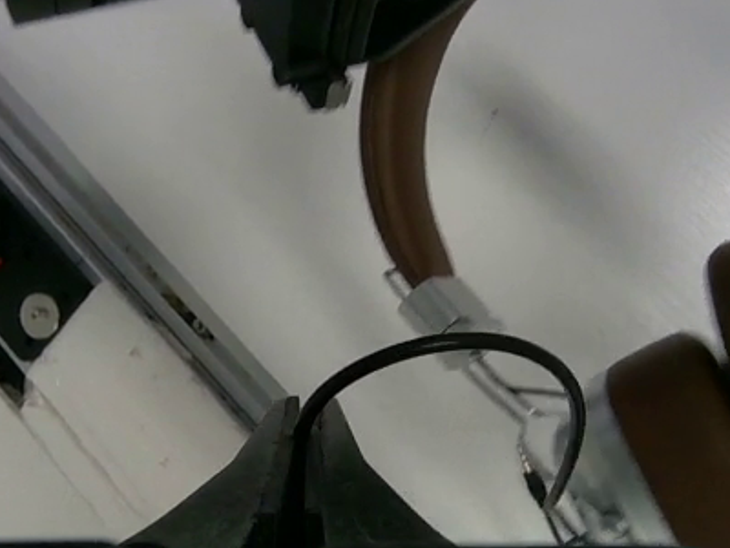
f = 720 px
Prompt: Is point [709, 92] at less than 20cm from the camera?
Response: No.

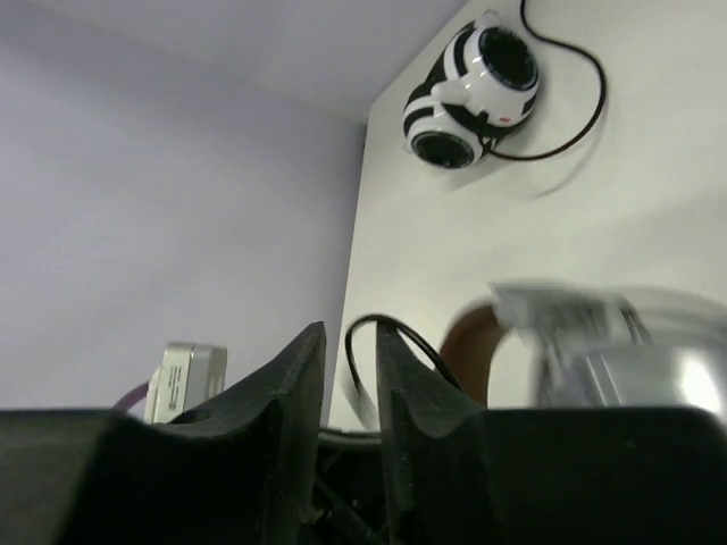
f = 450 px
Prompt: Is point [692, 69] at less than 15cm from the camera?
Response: No.

